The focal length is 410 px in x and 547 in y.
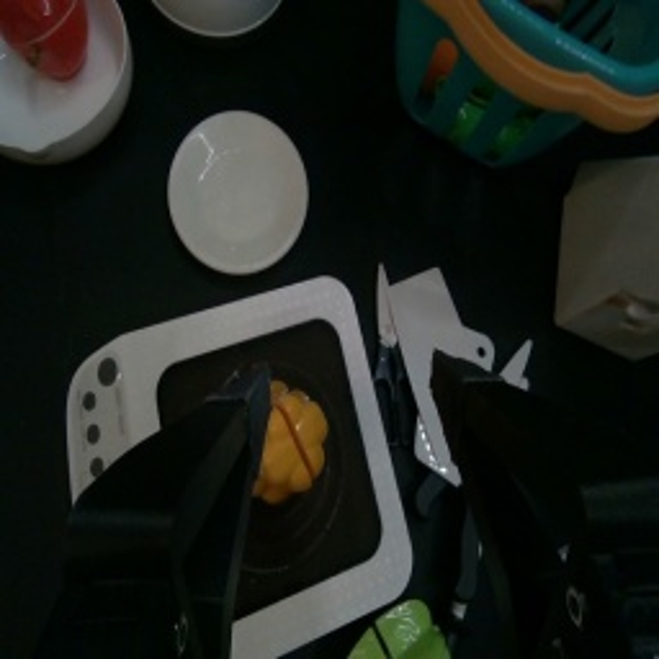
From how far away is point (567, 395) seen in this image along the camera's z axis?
1.058ft

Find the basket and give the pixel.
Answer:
(554,65)

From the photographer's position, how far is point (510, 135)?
12.49 inches

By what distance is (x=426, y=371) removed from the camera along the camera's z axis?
11.51 inches

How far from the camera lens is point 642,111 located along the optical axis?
0.240 m

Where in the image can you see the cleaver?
(420, 335)

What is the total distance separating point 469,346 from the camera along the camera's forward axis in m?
0.307

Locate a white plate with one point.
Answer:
(238, 186)

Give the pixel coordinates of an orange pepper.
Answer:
[289, 438]

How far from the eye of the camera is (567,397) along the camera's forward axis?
0.322 m

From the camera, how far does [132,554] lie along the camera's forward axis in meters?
0.059

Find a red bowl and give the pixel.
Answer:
(52, 65)

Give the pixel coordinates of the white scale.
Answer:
(155, 402)
